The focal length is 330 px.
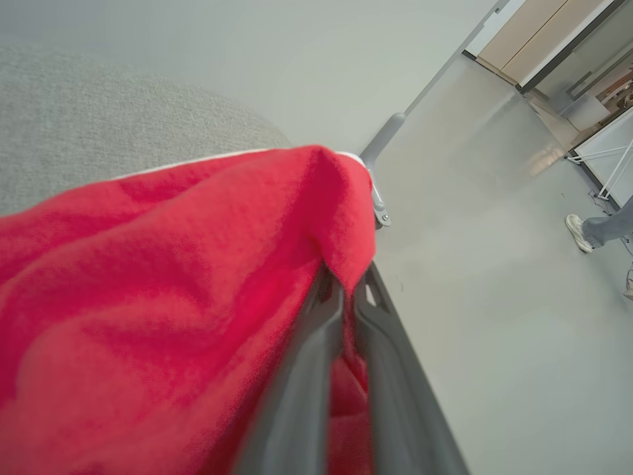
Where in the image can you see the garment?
(146, 297)

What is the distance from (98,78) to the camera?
213 millimetres

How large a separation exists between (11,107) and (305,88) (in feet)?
1.59

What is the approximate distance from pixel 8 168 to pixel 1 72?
0.07m

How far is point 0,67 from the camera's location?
180 millimetres

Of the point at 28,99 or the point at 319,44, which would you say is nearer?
the point at 28,99

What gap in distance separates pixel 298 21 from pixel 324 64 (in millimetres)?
90

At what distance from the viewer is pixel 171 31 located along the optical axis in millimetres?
436

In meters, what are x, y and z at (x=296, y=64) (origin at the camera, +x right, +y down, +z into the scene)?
(-0.033, -0.287, 0.540)

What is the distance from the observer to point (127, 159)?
0.18 meters

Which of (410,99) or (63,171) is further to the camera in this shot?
(410,99)

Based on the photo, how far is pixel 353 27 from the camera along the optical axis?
0.52 metres

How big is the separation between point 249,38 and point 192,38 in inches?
3.10

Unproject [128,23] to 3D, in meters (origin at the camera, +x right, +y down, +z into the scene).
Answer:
(-0.236, -0.269, 0.411)

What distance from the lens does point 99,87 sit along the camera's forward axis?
0.683 ft

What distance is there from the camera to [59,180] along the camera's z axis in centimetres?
15.7

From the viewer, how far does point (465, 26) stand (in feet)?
1.94

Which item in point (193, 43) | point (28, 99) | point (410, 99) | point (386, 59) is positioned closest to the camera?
point (28, 99)
